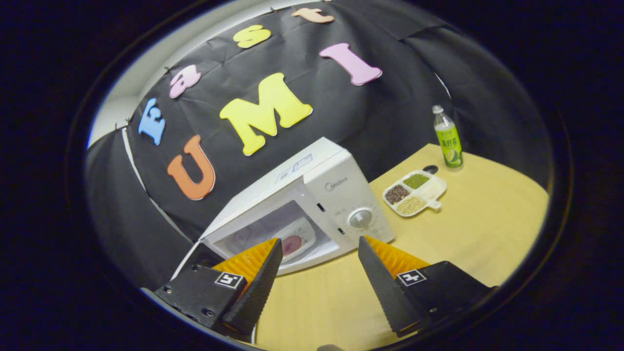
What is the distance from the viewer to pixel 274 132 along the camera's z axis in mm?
595

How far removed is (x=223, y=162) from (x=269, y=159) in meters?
0.23

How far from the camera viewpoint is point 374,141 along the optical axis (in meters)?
0.61

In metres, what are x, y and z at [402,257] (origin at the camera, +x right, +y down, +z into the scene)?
(0.067, 0.068, 0.091)

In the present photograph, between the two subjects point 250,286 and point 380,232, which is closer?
point 250,286

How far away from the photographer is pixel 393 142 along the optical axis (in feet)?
2.00

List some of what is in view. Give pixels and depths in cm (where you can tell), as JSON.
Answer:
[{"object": "desk", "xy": [487, 219]}, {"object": "microwave oven", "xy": [336, 195], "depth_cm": 23.6}]

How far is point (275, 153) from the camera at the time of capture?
620mm

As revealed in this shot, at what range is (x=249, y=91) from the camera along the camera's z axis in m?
0.53

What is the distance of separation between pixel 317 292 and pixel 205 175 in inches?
28.07

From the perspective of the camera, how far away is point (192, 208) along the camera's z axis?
26.34 inches

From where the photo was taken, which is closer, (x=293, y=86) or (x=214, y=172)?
(x=293, y=86)

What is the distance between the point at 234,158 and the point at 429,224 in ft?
2.41

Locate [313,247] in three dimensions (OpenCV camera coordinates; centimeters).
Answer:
(-0.2, 20.3, 37.0)

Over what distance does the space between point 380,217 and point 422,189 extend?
0.658 feet

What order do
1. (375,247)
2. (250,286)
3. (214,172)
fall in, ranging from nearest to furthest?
(250,286)
(375,247)
(214,172)

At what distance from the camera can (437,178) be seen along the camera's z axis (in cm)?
33.7

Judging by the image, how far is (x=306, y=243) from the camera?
15.49 inches
